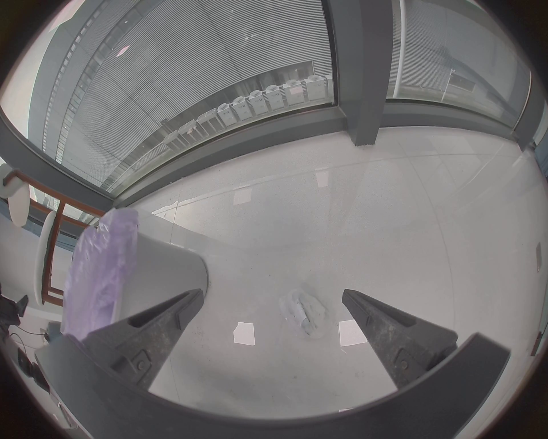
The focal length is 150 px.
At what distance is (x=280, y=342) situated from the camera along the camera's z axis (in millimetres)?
262

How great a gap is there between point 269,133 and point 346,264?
0.402 meters

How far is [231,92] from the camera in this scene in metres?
0.320

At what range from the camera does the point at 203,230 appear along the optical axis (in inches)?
16.62

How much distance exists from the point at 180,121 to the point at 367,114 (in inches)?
20.98

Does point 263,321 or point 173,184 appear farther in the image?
point 173,184

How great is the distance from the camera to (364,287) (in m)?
0.253

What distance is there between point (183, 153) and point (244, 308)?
0.588 meters

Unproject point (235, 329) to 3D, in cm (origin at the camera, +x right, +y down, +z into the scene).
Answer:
(-9.0, 26.1, 29.9)

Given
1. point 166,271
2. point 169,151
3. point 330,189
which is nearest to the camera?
point 166,271

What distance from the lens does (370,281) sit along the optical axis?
0.830 feet

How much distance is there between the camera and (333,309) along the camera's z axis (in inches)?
10.11

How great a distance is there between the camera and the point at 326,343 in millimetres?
236

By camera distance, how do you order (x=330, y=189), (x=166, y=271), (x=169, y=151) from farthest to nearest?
1. (x=169, y=151)
2. (x=330, y=189)
3. (x=166, y=271)

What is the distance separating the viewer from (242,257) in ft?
1.166

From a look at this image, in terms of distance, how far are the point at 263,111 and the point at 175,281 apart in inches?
19.56

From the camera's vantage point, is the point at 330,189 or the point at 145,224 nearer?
the point at 330,189

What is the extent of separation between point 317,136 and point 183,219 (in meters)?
0.519

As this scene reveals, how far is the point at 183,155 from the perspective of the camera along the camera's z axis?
0.518 meters

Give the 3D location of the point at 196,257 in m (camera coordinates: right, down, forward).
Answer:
(-0.206, 0.101, 0.365)

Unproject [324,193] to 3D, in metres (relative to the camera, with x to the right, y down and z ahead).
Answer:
(0.124, -0.064, 0.346)

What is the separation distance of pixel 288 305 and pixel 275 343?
0.094m

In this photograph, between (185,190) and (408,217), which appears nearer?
(408,217)
